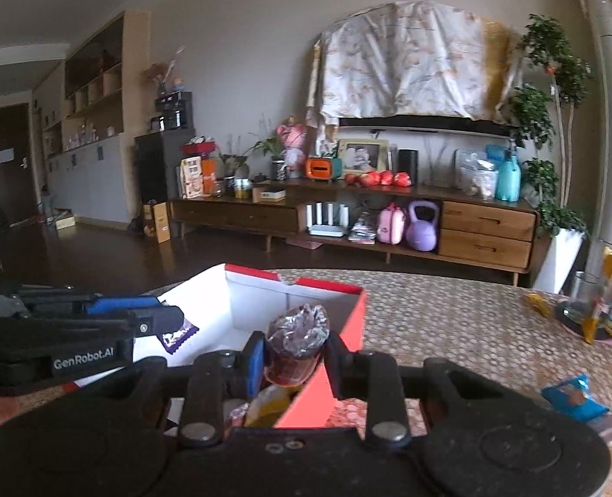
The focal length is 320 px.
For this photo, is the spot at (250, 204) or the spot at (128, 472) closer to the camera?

Going with the spot at (128, 472).

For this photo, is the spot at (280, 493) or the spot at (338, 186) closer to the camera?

Going with the spot at (280, 493).

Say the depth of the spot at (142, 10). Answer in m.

Approximately 2.29 m.

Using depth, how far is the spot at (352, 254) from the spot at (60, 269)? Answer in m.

That's roughly 2.23 m.

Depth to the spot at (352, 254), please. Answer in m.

I'd say 2.03 m.

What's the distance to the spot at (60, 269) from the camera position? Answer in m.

About 2.04 m from the camera.

